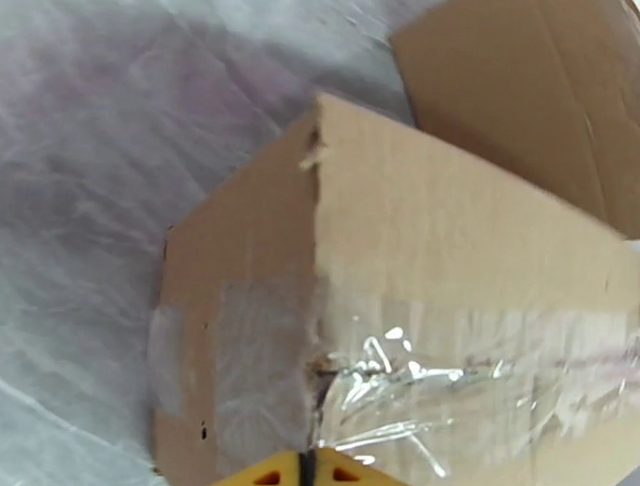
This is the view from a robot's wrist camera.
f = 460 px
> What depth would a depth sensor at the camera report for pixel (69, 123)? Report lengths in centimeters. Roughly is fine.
About 21 centimeters
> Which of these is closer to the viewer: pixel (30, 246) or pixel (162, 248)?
Pixel (30, 246)
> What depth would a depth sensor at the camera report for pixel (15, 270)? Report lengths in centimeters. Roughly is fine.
About 18 centimeters
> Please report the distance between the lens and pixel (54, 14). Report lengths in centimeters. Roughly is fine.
About 21 centimeters
